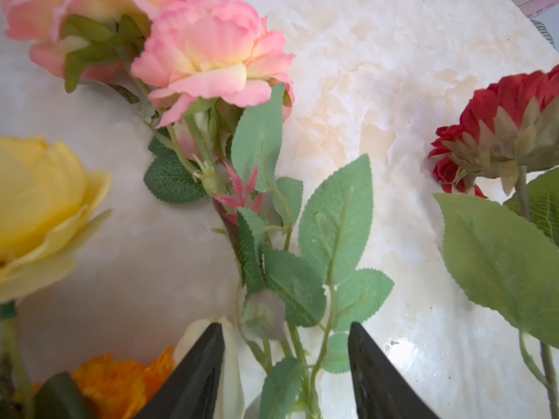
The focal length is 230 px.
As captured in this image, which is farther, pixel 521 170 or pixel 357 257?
pixel 521 170

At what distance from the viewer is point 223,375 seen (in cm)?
9.8

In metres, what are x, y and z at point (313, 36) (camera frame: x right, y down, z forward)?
(0.027, -0.128, 0.182)

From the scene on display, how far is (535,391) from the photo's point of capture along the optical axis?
0.158 m

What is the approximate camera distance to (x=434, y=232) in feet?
0.553

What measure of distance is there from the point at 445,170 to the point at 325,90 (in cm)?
10.8

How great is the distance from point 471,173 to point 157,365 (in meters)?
0.224

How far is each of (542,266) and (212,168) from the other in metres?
0.174

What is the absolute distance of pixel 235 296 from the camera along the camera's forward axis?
0.130 meters

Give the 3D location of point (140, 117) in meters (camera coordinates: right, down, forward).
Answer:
(-0.077, -0.048, 0.133)

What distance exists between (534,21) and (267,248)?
504 millimetres

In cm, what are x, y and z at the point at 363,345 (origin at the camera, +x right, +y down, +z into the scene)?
(2.9, 4.4, 8.1)

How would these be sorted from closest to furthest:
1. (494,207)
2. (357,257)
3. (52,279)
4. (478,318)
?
(52,279) → (357,257) → (494,207) → (478,318)

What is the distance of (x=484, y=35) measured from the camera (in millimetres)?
237

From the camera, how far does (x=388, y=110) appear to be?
0.184 meters

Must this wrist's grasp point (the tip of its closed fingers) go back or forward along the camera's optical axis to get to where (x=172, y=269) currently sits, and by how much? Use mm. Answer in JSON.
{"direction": "forward", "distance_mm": 30}

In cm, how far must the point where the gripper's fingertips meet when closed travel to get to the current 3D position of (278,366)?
1.5

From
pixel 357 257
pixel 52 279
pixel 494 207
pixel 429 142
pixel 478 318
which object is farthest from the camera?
pixel 429 142

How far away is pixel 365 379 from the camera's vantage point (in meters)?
0.079

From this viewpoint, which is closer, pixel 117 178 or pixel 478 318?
pixel 117 178

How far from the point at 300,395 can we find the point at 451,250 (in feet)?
0.423

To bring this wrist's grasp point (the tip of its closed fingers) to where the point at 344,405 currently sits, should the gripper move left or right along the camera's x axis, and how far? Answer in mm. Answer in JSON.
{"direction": "right", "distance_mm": 33}

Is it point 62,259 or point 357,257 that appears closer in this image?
point 62,259

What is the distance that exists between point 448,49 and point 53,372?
1.163ft

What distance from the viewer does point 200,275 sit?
12.8 cm

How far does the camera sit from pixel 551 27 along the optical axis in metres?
0.310

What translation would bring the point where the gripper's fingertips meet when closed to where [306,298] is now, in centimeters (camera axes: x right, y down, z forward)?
(0.9, -1.3, 0.5)
